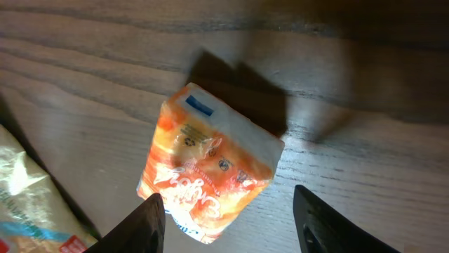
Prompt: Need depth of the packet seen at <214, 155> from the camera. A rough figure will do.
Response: The camera is 90 millimeters from the packet seen at <214, 155>.

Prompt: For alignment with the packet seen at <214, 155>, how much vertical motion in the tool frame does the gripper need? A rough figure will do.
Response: Offset is 23 millimeters up.

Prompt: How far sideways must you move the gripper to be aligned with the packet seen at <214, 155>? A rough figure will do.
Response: Something like 3 millimeters left.

